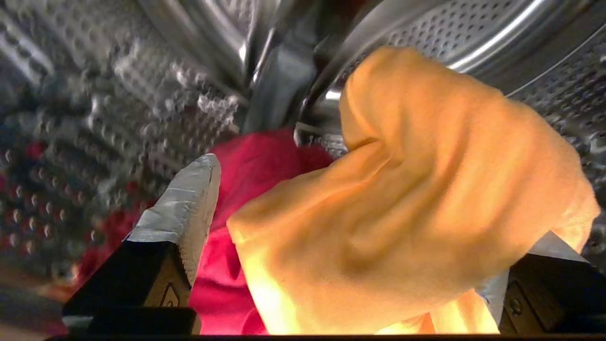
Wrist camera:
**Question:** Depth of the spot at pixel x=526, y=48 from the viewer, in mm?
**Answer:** About 362 mm.

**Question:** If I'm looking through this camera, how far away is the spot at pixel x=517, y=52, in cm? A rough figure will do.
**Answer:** About 37 cm.

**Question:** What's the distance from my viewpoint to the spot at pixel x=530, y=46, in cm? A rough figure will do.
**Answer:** About 36 cm.

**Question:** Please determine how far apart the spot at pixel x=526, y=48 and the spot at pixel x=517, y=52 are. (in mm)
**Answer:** About 10 mm.

